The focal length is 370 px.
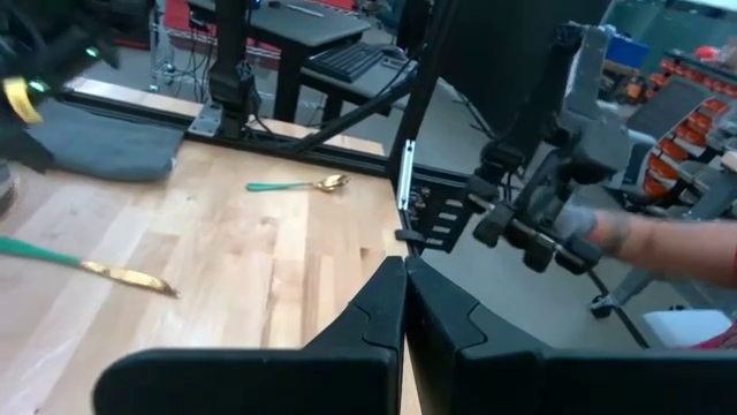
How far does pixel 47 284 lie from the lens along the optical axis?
1.431 feet

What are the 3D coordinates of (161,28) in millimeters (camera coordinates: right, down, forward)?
(-1329, -1160, 2338)

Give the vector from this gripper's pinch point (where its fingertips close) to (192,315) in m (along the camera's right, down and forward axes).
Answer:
(-0.230, 0.109, 0.347)

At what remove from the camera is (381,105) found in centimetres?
76.2

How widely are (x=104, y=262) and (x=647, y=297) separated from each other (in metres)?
2.74

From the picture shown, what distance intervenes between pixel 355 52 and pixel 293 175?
74.5 cm

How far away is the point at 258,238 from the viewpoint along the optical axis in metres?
0.59

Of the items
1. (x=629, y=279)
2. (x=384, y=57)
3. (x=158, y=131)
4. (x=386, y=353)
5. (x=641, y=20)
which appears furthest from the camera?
(x=641, y=20)

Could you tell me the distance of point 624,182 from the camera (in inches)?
93.90

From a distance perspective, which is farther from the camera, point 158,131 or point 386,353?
point 158,131

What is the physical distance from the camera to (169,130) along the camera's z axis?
0.73m

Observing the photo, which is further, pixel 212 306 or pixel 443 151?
pixel 443 151

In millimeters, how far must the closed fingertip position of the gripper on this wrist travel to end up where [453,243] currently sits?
883

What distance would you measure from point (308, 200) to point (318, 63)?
57.9cm

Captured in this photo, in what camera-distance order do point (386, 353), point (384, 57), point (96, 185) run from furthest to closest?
1. point (384, 57)
2. point (96, 185)
3. point (386, 353)

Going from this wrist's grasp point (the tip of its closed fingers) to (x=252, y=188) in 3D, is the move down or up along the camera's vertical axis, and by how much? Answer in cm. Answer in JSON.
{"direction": "up", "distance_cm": 6.2}

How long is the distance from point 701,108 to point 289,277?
3.82 metres

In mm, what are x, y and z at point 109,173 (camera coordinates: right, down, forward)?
(-420, -61, 593)

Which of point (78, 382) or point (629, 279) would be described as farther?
point (629, 279)

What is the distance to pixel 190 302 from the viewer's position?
0.47m

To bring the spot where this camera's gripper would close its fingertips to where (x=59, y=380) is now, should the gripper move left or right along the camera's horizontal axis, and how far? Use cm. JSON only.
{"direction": "left", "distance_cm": 31.6}

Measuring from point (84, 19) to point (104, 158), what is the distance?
0.980 feet

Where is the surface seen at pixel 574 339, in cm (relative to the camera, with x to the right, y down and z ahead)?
(101.5, 64.2, 185.4)

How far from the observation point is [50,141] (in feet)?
1.96

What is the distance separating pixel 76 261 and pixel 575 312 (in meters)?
2.20

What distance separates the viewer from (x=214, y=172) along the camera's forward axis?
27.48 inches

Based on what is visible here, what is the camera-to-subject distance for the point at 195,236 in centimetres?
55.8
